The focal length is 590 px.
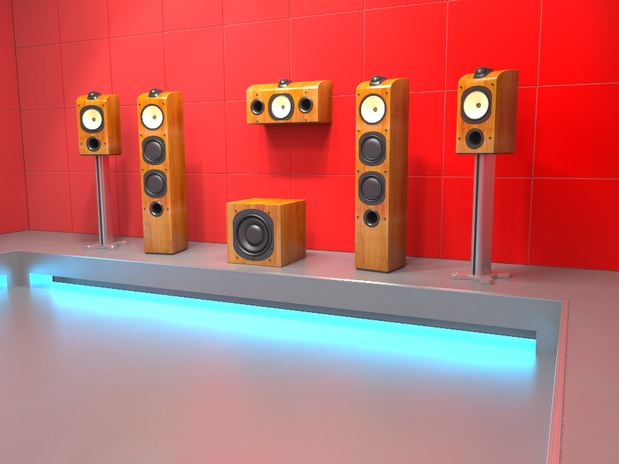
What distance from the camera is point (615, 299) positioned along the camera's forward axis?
264 cm

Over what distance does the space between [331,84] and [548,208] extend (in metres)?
1.50

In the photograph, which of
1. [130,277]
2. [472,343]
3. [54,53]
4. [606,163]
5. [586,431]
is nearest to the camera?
[586,431]

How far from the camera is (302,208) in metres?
3.59

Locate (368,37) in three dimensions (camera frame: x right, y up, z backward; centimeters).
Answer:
(36, 118, -362)

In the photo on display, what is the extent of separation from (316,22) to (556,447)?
10.0ft

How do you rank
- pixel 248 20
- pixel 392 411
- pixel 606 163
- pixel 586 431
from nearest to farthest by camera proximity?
pixel 586 431
pixel 392 411
pixel 606 163
pixel 248 20

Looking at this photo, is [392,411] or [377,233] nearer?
[392,411]

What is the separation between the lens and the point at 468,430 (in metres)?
1.95

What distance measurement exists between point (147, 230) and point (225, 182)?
0.68 m

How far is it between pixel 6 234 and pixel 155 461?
3.66 meters

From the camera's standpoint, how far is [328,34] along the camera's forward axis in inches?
146

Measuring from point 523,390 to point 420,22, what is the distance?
220cm

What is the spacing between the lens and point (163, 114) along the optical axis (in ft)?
12.0

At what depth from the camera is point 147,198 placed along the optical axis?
12.3 feet

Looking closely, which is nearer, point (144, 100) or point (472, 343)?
point (472, 343)

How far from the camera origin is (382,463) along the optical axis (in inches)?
68.5

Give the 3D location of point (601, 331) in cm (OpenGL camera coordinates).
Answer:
(107, -37, -218)

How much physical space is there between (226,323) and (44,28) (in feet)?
10.1

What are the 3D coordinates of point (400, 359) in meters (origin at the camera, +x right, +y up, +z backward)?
(0.40, -0.56, -2.60)

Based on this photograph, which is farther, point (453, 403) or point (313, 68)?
point (313, 68)

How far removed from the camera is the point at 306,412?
208cm

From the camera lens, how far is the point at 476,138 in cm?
299
